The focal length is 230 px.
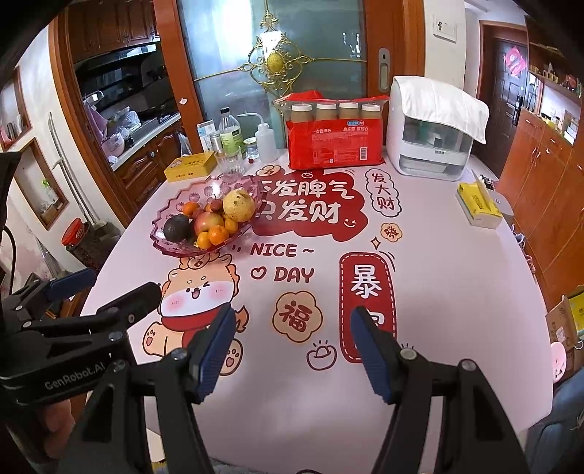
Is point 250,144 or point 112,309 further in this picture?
point 250,144

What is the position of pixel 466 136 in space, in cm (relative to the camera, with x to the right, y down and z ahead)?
(49.7, -32.8, 43.1)

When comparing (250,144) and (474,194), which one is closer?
(474,194)

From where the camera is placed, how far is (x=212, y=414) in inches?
9.93

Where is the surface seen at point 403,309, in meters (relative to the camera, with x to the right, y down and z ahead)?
(0.186, 0.098, 0.336)

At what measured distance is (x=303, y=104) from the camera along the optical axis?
50.5 cm

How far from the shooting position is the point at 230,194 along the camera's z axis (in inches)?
16.93

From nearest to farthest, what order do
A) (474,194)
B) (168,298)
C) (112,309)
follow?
(112,309) → (168,298) → (474,194)

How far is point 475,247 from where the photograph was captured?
0.395 m

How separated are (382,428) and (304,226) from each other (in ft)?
1.349

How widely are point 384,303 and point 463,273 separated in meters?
0.199

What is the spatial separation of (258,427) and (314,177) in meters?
0.598

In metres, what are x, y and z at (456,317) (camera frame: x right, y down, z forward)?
(0.291, 0.118, 0.307)

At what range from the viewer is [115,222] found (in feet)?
3.874

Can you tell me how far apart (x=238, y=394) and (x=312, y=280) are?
231 millimetres

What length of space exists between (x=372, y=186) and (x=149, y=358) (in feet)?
2.139

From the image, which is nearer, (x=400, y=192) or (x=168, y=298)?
(x=168, y=298)

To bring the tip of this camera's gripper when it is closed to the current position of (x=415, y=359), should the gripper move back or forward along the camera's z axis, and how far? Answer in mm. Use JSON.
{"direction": "back", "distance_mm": 56}

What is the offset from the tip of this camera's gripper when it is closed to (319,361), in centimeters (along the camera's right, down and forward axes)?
(3.8, 12.6, 17.1)

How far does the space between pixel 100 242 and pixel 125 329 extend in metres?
1.637

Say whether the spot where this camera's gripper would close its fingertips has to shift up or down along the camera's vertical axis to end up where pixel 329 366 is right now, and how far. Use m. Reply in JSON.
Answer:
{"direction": "down", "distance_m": 0.133}

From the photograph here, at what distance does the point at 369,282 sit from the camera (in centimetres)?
37.8

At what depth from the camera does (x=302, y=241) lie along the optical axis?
45.5 cm

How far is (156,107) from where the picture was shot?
4.875 feet

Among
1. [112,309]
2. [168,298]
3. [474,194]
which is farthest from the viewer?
[474,194]

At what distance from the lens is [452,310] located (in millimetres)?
317

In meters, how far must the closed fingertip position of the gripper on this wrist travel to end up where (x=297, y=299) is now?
0.247
